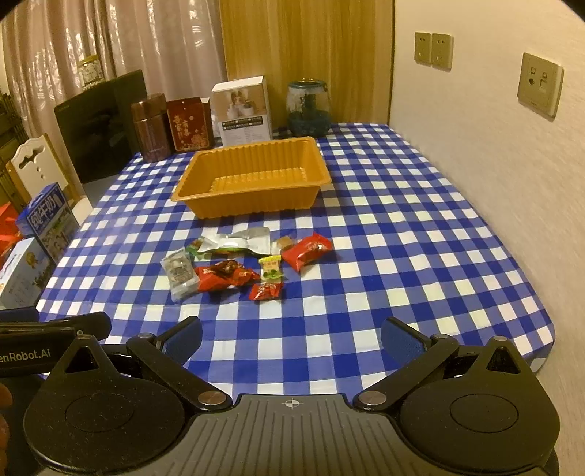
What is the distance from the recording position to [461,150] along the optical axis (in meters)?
0.48

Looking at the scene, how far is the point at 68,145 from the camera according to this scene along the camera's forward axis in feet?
2.53

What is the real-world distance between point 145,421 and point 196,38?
5.785 feet

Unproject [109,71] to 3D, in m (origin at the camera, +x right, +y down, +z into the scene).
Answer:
(-1.117, -1.116, 1.111)

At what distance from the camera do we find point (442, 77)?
1.531 feet

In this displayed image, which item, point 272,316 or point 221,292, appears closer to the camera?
point 272,316

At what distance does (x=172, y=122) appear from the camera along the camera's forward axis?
65.9 centimetres

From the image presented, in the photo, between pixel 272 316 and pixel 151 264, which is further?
pixel 151 264

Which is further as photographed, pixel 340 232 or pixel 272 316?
pixel 340 232

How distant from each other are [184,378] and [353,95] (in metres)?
0.90

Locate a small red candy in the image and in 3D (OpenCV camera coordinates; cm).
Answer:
[266, 291], at (-3.1, 4.8, 34.1)

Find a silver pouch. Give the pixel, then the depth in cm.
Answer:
(238, 239), 41.3 cm

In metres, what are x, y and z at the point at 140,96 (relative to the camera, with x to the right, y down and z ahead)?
(-0.632, -0.658, 0.876)

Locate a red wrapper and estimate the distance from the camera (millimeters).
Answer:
(221, 281), 350 millimeters

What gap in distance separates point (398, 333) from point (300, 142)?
0.54 meters

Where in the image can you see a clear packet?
[178,275]

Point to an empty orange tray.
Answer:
(321, 172)

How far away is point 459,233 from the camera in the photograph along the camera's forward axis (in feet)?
1.38

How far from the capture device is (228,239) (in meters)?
0.41

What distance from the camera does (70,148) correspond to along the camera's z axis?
785mm

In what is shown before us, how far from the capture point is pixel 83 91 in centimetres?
64.8

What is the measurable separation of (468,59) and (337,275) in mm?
510

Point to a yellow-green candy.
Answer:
(271,269)
